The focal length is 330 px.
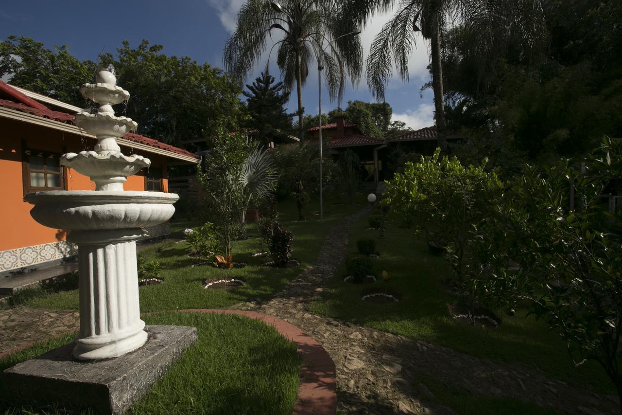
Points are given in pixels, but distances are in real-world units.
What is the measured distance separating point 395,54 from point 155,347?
1018 cm

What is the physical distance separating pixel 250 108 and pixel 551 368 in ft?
62.2

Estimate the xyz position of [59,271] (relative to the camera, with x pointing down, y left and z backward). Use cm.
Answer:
(131, 517, -672)

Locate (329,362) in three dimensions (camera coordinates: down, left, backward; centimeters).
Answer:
(145, -17, -305)

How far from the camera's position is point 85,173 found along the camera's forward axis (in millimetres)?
2674

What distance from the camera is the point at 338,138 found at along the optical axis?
2570 centimetres

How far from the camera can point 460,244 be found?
523 cm

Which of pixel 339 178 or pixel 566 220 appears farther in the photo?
pixel 339 178

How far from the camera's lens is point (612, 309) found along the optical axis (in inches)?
94.6

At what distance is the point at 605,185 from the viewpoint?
2473mm

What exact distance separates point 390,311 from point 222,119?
5.78m

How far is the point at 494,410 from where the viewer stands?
270 centimetres

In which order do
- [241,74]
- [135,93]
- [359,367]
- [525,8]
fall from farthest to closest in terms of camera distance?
1. [135,93]
2. [241,74]
3. [525,8]
4. [359,367]

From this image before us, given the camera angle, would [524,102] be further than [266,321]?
Yes

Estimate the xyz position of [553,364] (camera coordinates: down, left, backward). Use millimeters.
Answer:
(1717, -2664, -3588)

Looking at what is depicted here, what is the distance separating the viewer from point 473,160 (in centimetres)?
939

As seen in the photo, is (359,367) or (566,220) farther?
(359,367)

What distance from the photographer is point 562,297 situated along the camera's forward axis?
232 cm

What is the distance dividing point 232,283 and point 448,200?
4.19 m

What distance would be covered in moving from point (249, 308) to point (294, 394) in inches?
106

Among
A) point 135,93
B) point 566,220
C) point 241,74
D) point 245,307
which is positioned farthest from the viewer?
point 135,93

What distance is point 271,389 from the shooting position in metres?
2.49

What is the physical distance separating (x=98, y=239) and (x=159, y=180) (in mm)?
10002
